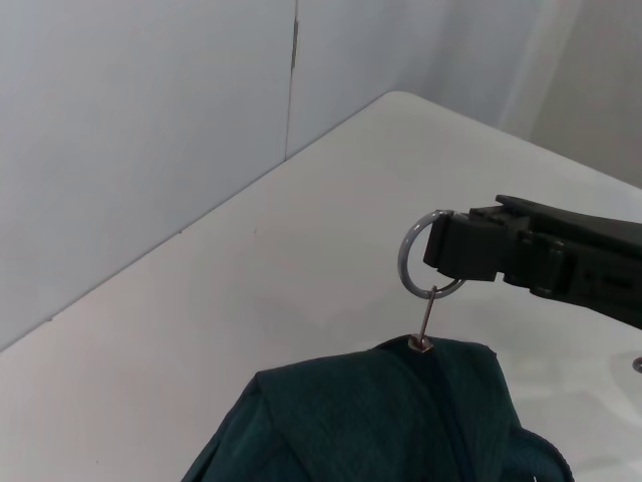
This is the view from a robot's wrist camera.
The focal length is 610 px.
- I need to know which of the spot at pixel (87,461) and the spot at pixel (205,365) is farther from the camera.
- The spot at pixel (205,365).
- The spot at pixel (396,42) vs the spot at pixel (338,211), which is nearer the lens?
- The spot at pixel (338,211).
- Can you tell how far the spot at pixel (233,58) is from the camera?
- Approximately 47.2 centimetres.
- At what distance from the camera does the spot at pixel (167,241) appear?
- Approximately 51.6 centimetres.
